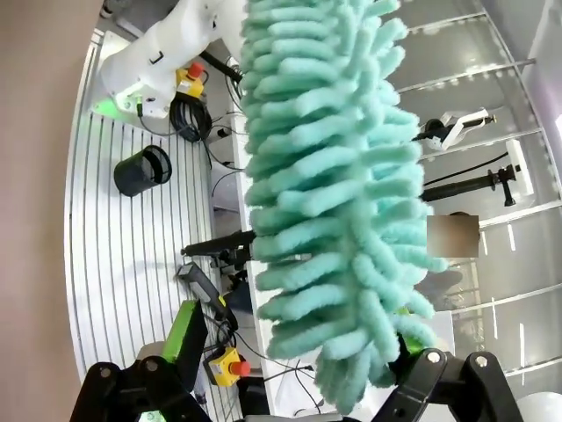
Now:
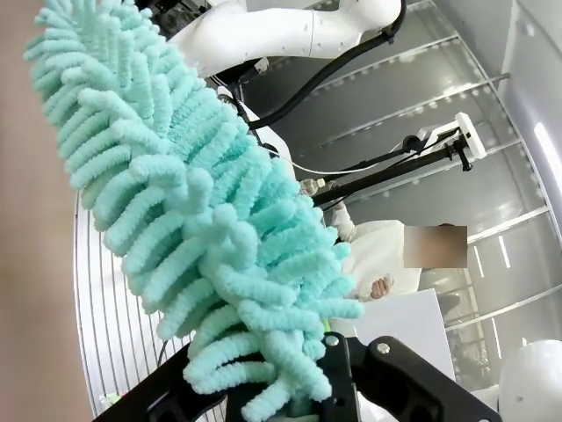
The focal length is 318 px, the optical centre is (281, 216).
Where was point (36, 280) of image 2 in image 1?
[29, 314]
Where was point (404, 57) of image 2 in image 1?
[428, 29]
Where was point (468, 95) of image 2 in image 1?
[491, 76]
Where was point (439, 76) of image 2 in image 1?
[462, 53]
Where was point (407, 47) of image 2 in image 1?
[431, 19]
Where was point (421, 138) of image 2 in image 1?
[445, 123]
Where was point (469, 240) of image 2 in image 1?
[480, 227]
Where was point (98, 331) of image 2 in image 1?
[99, 336]
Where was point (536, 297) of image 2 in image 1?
[539, 292]
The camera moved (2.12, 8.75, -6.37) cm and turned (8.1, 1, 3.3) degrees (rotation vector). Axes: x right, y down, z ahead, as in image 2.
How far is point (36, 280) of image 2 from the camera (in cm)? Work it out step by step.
Same point in image 1: (29, 314)
Lens distortion: too large to triangulate
Depth by eye ≈ 31.7 cm
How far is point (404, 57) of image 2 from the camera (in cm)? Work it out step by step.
Same point in image 1: (428, 29)
Lens distortion: too large to triangulate
Depth by eye ≈ 255.1 cm
